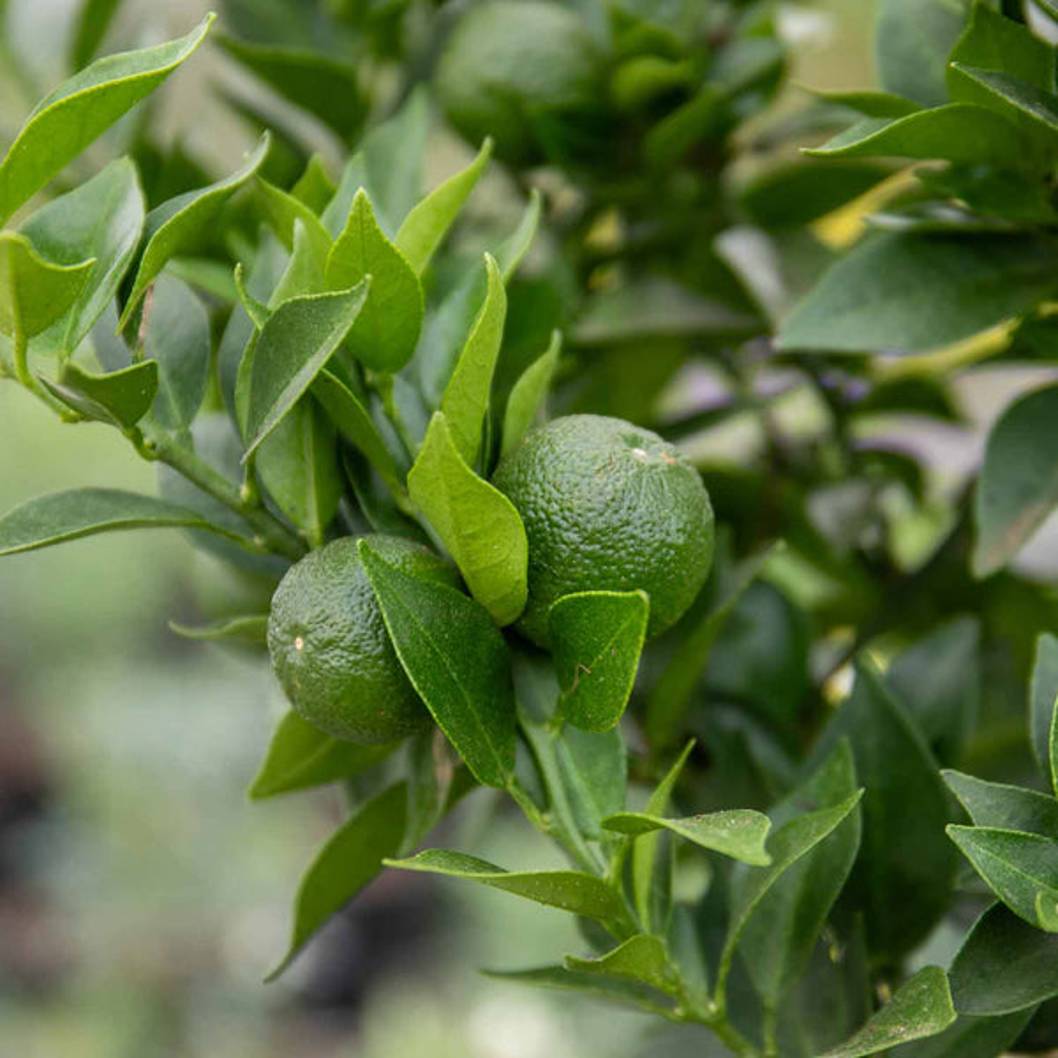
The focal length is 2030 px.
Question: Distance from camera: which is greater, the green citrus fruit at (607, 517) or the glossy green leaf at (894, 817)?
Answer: The glossy green leaf lies farther out.

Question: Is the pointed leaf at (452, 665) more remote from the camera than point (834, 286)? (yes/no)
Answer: No

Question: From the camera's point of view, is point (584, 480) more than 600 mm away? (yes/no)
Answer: No

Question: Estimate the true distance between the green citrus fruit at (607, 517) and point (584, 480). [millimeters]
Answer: I get 8 mm.

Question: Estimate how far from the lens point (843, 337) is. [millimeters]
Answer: 425 mm, roughly.

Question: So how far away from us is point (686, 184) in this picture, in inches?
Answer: 21.2 in, roughly.

